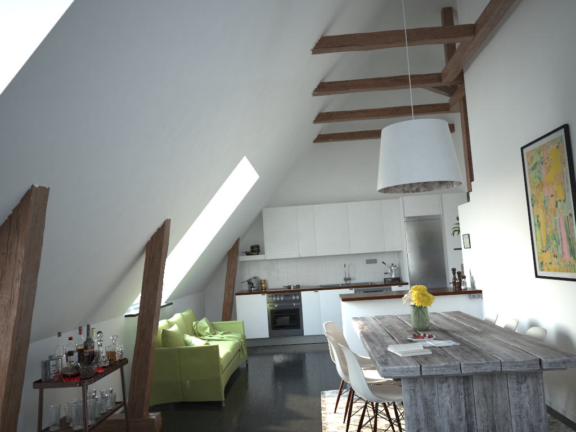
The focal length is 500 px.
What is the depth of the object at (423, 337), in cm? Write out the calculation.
Opposite edges: (408, 337), (435, 336)
True size ≈ 19.3 cm
Size in pixels = √((435 − 408)² + (337 − 336)²) = 27 px
Distance = focal length × true size / size in pixels = 500 × 19.3 / 27 = 357.4 cm
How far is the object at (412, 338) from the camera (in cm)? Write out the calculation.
Opposite edges: (402, 336), (423, 339)
True size ≈ 15.8 cm
Size in pixels = √((423 − 402)² + (339 − 336)²) = 21 px
Distance = focal length × true size / size in pixels = 500 × 15.8 / 21 = 376.2 cm
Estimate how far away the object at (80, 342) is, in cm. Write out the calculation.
Opposite edges: (80, 326), (79, 362)
True size ≈ 27.8 cm
Size in pixels = √((80 − 79)² + (362 − 326)²) = 36 px
Distance = focal length × true size / size in pixels = 500 × 27.8 / 36 = 386.1 cm
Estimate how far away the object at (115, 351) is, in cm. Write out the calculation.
Opposite edges: (113, 335), (114, 363)
True size ≈ 21.9 cm
Size in pixels = √((114 − 113)² + (363 − 335)²) = 28 px
Distance = focal length × true size / size in pixels = 500 × 21.9 / 28 = 391.1 cm
